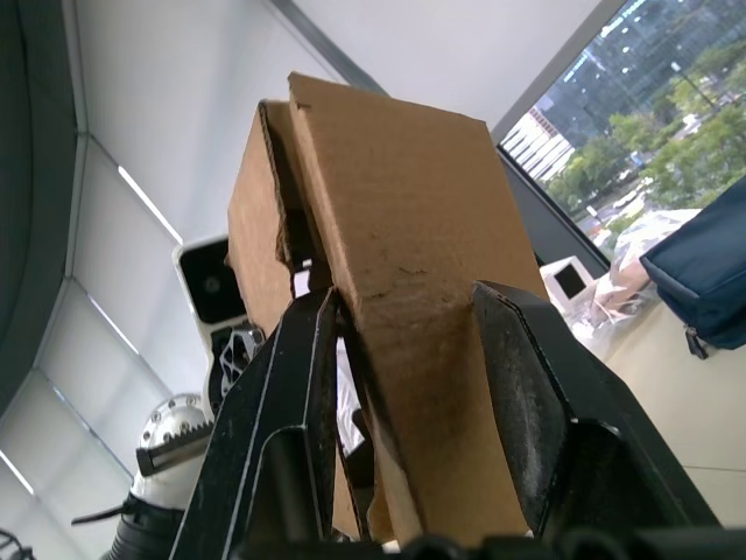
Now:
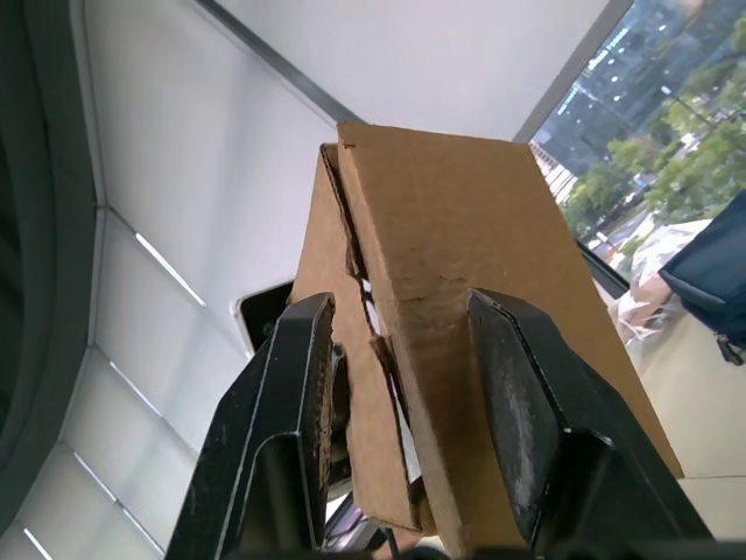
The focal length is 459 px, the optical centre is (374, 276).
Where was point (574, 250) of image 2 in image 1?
moved
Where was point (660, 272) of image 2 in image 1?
[641, 258]
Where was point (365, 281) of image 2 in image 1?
moved
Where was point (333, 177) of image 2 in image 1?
moved
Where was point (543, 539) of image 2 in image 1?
on the gripper
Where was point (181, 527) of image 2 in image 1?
on the gripper
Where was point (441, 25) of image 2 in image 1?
out of view
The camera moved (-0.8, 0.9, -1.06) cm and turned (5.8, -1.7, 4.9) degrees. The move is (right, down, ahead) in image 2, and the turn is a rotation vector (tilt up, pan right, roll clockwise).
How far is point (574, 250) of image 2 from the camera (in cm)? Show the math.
Match in image 1: it moved, so can't triangulate
Estimated depth ≈ 13.1 cm
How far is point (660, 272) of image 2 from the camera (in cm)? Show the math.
Match in image 1: (641, 258)
Lens distortion: small
With the camera's turn undone = (641, 258) rotated by (-5.8, 1.7, -4.9) degrees = (659, 281)
Shift in y = 281 − 272 = 9 px, too small to triangulate
Estimated depth ≈ 47.5 cm
